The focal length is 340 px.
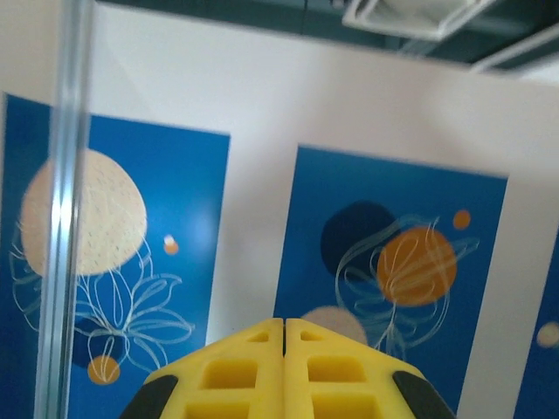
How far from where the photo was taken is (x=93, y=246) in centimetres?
62.6

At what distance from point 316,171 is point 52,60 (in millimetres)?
468

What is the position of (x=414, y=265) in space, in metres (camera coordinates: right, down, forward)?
(0.262, 0.111, 0.669)

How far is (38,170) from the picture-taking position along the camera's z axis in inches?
21.25

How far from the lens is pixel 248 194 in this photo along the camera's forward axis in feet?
2.075

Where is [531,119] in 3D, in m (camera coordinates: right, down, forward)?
(0.481, -0.172, 0.650)

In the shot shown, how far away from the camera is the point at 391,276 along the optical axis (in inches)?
26.32

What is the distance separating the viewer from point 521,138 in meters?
0.653

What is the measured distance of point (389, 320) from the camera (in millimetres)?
680

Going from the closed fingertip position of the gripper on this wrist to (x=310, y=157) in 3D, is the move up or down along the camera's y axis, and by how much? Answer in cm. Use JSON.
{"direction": "up", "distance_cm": 12.9}

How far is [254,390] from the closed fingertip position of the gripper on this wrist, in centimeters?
3.6

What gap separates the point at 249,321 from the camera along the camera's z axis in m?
0.658

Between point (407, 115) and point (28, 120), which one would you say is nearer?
point (28, 120)

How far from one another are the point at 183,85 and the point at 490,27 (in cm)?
328.8

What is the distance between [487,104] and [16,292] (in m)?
0.870

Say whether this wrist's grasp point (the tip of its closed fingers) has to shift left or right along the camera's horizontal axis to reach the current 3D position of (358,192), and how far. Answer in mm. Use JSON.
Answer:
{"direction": "right", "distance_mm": 146}

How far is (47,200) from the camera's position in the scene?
1.860 feet

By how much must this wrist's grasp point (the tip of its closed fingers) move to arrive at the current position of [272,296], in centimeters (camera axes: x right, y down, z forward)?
(-1.5, 13.3, 56.6)

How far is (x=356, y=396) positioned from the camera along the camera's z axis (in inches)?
2.27

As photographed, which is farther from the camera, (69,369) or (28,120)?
(69,369)

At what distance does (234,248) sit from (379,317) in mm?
317

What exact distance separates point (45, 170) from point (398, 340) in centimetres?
71.4

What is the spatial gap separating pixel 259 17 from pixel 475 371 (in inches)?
136.62

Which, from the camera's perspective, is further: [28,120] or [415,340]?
[415,340]

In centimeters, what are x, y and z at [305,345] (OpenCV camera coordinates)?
(0.5, 3.0, 7.4)
